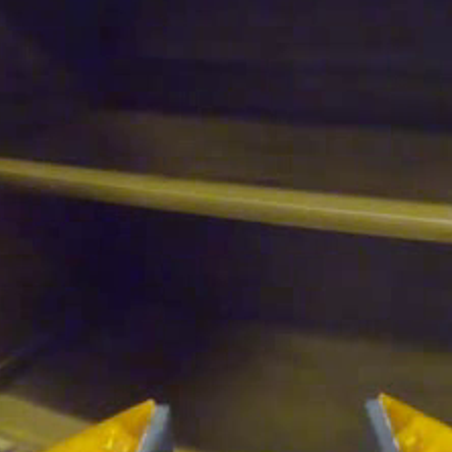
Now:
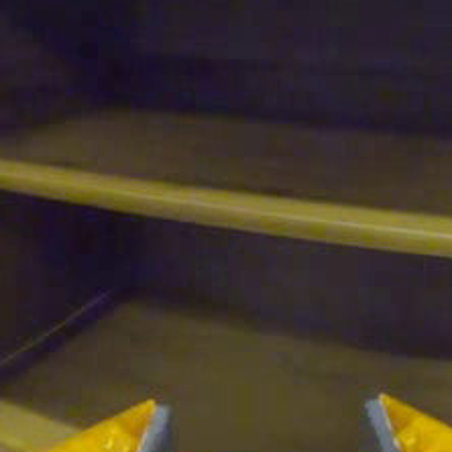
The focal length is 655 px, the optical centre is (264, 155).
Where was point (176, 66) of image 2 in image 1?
[175, 68]
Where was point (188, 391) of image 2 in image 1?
[191, 386]
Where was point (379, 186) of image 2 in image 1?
[366, 176]
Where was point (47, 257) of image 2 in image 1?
[53, 255]
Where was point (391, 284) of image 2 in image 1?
[389, 278]
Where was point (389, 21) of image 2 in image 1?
[380, 20]
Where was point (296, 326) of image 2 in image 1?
[297, 322]
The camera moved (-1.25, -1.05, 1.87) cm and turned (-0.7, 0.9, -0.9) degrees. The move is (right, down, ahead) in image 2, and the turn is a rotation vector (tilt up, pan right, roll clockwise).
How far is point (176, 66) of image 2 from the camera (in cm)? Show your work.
In image 1: (175, 68)
Lens distortion: too large to triangulate
Depth ≈ 64.4 cm
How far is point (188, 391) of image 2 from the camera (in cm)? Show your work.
In image 1: (191, 386)
Lens distortion: too large to triangulate
Depth ≈ 59.5 cm
